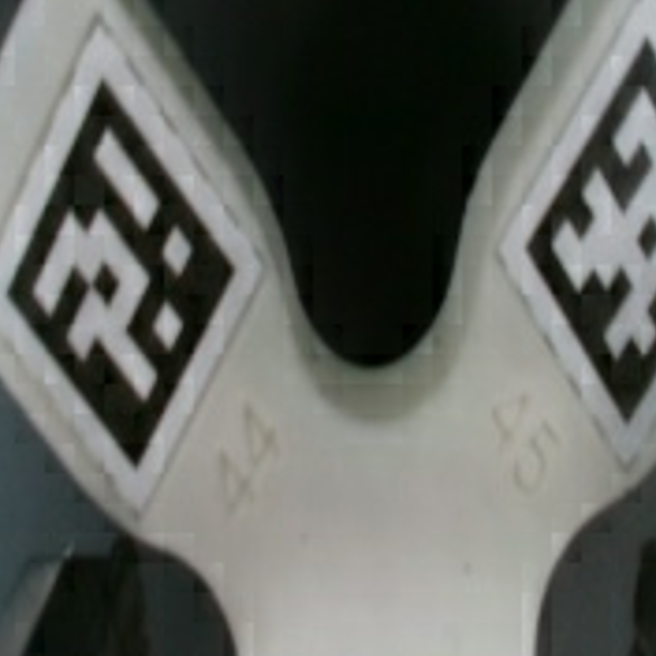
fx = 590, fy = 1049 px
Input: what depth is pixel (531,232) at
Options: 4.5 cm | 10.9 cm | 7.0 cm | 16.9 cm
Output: 7.0 cm
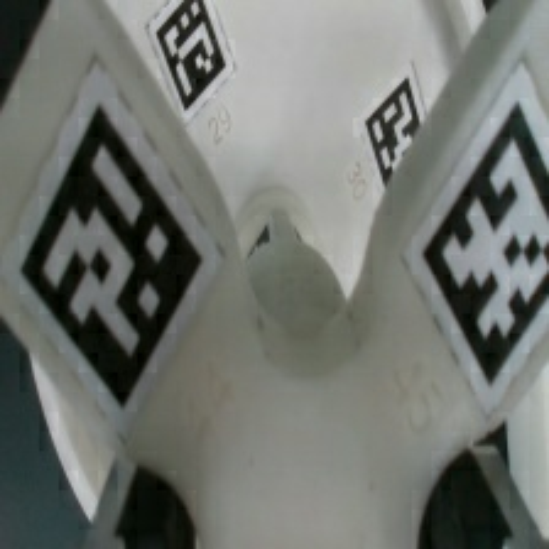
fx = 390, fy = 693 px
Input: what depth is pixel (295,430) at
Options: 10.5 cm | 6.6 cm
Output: 6.6 cm
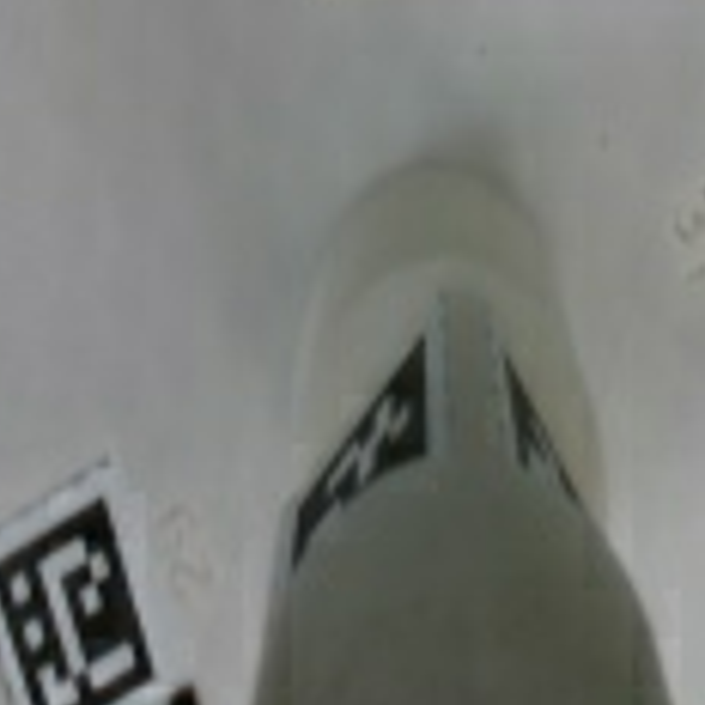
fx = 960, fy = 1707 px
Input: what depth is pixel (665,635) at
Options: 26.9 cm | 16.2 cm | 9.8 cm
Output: 16.2 cm
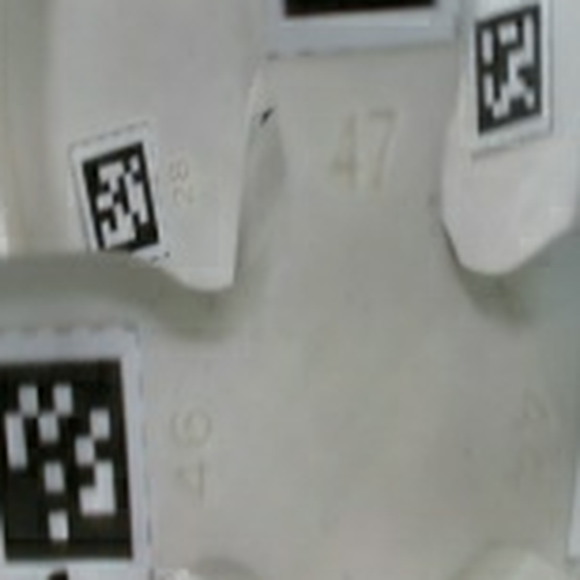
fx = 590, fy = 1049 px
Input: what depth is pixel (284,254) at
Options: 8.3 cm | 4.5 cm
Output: 8.3 cm
